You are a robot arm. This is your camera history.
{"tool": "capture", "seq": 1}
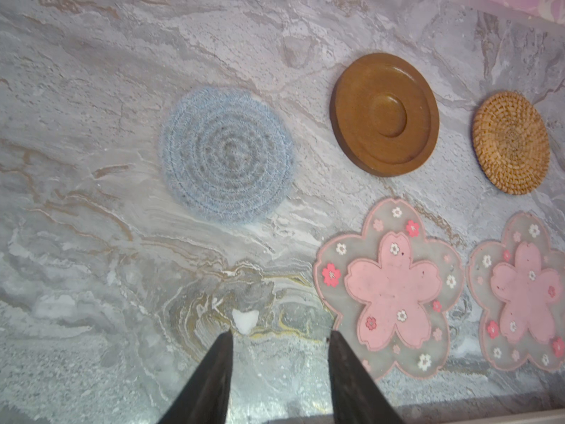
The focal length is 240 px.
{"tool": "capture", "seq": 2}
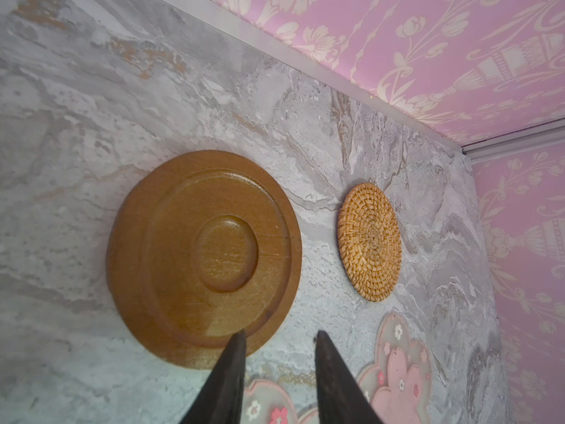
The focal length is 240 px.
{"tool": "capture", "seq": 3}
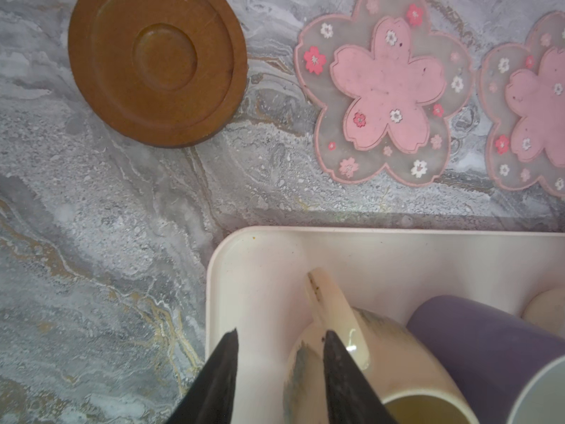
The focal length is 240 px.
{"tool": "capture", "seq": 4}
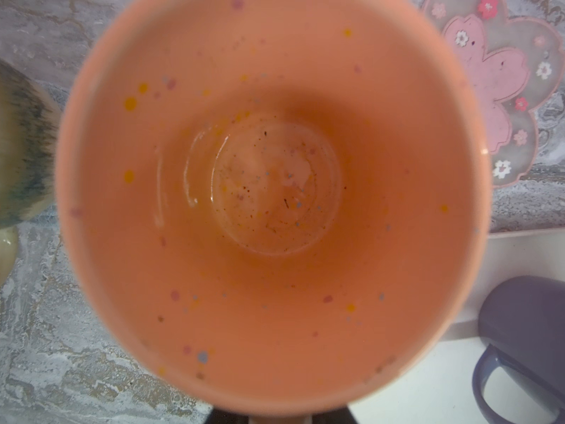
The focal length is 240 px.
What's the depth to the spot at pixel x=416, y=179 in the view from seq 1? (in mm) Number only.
236
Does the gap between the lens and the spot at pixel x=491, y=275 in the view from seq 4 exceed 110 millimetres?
Yes.
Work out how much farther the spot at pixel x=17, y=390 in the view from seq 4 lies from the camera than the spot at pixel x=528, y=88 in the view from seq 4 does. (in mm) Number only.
29
